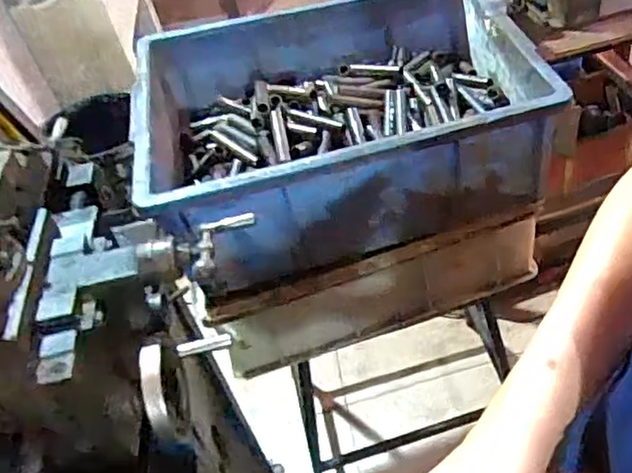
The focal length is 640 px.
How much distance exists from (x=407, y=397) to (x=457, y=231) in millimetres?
771

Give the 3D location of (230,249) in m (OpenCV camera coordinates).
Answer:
(-0.090, 0.011, 0.757)

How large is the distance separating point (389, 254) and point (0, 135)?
1030 mm

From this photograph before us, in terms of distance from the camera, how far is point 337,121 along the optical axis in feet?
2.602

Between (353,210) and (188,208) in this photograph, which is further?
(353,210)

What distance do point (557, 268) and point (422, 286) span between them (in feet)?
2.871

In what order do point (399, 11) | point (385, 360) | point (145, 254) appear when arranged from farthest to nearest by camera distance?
1. point (385, 360)
2. point (399, 11)
3. point (145, 254)

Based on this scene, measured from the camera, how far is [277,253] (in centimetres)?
77.8

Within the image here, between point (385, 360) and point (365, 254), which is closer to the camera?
point (365, 254)

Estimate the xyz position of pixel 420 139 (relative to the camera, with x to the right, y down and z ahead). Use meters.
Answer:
(0.114, -0.106, 0.671)

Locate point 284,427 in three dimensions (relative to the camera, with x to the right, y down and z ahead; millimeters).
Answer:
(-53, 401, 1435)

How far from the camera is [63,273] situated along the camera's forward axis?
60.9cm

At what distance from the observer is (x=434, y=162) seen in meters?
0.715

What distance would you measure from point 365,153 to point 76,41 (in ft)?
5.065

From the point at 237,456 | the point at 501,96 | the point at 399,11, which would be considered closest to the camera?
the point at 501,96

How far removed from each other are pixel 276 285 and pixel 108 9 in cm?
142.3

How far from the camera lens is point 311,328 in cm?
89.0

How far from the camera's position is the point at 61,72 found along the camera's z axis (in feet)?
6.645

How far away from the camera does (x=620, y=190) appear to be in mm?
376

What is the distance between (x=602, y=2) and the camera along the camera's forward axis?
3.901 feet

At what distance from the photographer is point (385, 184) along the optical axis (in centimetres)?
73.2

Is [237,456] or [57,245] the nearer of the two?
[57,245]

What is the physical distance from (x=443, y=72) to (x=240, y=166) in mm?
347
